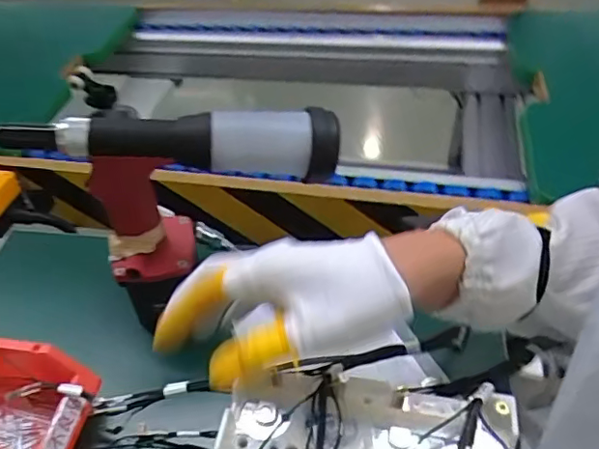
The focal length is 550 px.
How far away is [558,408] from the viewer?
0.329 meters

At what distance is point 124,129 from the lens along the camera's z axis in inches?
17.60

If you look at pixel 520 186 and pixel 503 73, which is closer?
pixel 520 186

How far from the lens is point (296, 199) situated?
2.311ft

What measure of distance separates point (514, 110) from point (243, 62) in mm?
534

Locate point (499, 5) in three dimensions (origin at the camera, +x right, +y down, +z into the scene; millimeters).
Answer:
(352, -390, 1013)

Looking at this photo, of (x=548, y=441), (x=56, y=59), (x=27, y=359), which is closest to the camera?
(x=548, y=441)

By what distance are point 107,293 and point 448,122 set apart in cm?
83.0

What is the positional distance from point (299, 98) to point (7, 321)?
0.730 meters

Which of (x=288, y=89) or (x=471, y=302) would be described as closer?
(x=471, y=302)

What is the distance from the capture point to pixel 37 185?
0.799m

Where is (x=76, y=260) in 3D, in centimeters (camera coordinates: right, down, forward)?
(-30.4, 4.9, 73.5)

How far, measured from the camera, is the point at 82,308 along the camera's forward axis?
0.769 m

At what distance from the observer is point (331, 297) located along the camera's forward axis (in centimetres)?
30.8

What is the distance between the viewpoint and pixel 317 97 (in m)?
1.185

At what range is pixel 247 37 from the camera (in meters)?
1.119

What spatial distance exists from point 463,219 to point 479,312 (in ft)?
0.191

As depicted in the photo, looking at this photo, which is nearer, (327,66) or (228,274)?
(228,274)

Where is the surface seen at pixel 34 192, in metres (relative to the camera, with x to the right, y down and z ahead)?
(-0.399, -0.048, 0.805)

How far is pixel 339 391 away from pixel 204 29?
97.3 cm

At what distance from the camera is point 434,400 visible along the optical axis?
1.189ft

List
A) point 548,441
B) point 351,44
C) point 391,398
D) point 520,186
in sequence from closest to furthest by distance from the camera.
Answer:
1. point 548,441
2. point 391,398
3. point 520,186
4. point 351,44

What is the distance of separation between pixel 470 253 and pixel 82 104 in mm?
894
